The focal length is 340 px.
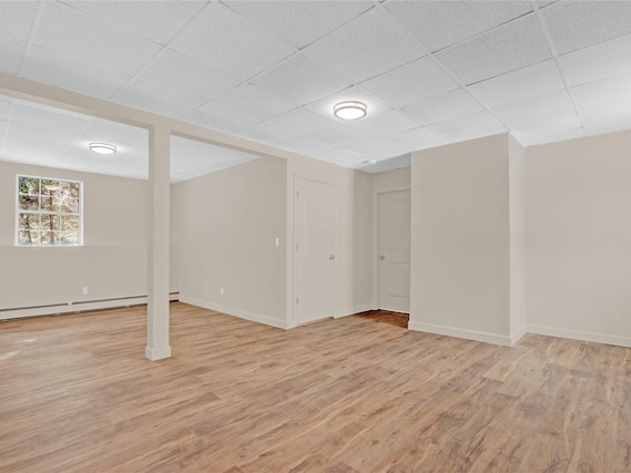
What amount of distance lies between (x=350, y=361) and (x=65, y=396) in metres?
2.51

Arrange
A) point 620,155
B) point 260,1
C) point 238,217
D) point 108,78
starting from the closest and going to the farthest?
point 260,1 < point 108,78 < point 620,155 < point 238,217

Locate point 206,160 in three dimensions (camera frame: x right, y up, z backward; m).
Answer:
(-1.80, 1.28, -5.83)

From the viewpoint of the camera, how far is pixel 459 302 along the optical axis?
452cm

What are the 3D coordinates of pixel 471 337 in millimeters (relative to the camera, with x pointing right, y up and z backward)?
(2022, -1302, -4375)

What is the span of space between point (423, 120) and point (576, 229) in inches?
100

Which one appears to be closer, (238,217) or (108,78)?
(108,78)

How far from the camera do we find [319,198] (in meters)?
5.66

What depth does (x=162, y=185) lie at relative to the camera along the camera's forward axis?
12.5 feet

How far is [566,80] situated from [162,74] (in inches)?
133

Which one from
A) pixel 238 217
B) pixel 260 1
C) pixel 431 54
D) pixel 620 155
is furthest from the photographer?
pixel 238 217

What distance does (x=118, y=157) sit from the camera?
5736 mm

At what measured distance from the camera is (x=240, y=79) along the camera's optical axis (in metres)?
2.95

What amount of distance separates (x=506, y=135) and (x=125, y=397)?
15.8 feet

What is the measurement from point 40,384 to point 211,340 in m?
1.74

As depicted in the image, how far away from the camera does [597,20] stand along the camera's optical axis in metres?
2.07

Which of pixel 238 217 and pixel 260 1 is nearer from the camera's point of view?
pixel 260 1

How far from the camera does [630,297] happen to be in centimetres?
397

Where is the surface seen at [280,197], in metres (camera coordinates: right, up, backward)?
(-0.53, 0.59, -5.26)

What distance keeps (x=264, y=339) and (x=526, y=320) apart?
3.61 meters

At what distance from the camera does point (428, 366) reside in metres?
3.47

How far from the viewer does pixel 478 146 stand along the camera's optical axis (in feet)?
14.4

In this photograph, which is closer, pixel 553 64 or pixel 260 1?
pixel 260 1
